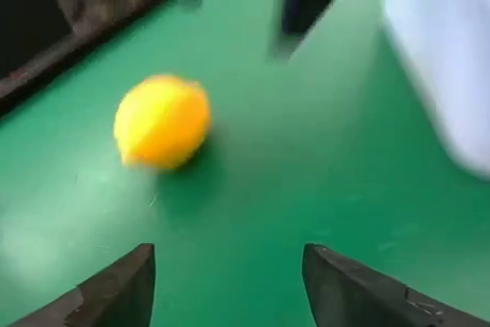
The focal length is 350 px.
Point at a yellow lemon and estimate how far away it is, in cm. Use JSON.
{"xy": [163, 113], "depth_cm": 19.4}
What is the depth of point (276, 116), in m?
0.233
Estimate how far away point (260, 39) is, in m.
0.290
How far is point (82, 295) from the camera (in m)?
0.071
